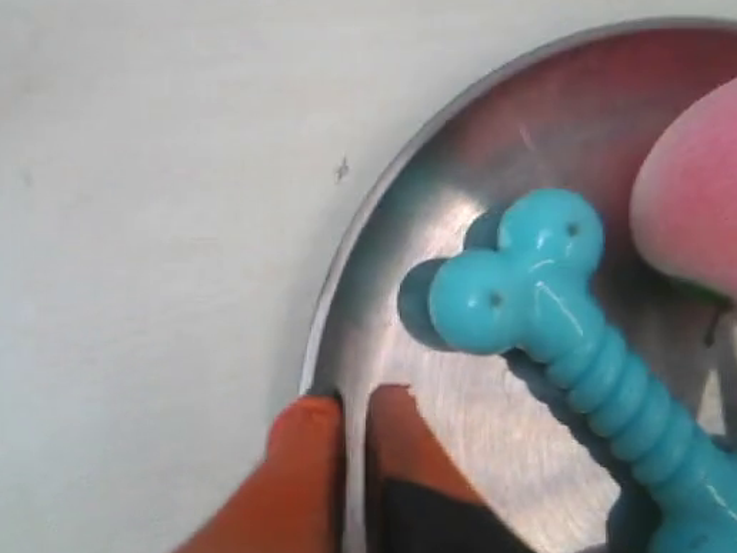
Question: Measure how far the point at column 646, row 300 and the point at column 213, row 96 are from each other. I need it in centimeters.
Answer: ~14.6 cm.

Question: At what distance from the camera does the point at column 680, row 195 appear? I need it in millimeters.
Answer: ~173 mm.

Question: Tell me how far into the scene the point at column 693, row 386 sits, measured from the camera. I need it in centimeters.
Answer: ~21.9 cm.

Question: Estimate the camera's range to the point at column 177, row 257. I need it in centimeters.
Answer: ~21.1 cm.

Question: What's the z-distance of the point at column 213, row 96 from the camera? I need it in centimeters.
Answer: ~21.6 cm.

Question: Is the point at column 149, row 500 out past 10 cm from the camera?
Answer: Yes.

